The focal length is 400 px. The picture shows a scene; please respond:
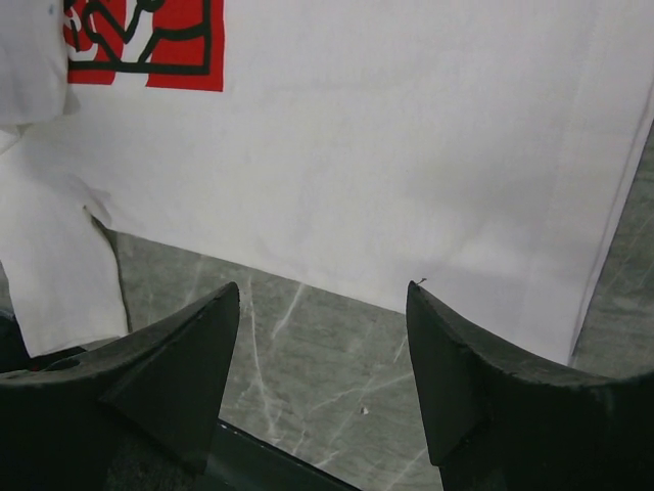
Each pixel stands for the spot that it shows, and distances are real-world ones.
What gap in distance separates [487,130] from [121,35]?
25.8cm

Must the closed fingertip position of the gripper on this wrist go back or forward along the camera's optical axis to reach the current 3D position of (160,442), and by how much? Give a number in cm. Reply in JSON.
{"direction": "back", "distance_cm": 6.6}

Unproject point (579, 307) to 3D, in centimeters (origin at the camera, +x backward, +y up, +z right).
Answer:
(-19.6, -3.1, 12.0)

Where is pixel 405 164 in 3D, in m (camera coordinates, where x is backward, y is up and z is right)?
(-0.215, 0.042, 0.038)

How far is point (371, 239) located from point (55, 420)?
0.19 meters

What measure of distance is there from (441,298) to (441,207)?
0.05 meters

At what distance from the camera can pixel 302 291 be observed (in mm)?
271

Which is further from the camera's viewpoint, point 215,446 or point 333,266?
point 215,446

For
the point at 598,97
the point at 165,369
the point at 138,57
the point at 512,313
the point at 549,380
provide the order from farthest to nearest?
the point at 138,57, the point at 512,313, the point at 598,97, the point at 165,369, the point at 549,380

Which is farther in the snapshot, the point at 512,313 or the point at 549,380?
the point at 512,313

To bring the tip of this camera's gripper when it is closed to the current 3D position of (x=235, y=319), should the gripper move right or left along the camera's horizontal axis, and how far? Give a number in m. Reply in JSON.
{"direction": "left", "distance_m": 0.030}

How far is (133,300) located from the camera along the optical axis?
364 millimetres

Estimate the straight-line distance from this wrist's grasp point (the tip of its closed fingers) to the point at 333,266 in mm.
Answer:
104

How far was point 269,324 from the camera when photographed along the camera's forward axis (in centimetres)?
29.4

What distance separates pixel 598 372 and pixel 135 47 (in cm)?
34.7

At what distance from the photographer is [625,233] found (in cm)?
17.8

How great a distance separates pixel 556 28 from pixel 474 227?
0.310 feet

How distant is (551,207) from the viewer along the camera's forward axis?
0.19 metres

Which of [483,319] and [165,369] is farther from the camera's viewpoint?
[483,319]

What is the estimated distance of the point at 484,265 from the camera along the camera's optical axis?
0.21m

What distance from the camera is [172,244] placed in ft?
1.04

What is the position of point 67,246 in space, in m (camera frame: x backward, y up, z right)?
(-0.387, -0.002, -0.260)

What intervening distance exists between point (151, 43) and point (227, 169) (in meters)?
0.10

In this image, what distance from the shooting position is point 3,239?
0.44 m

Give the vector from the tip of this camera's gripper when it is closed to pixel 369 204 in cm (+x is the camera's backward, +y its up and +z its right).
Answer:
(-8.2, 4.1, 2.5)

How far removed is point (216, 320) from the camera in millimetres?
120

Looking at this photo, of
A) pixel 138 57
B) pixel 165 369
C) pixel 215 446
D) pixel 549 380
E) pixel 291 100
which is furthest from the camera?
pixel 215 446
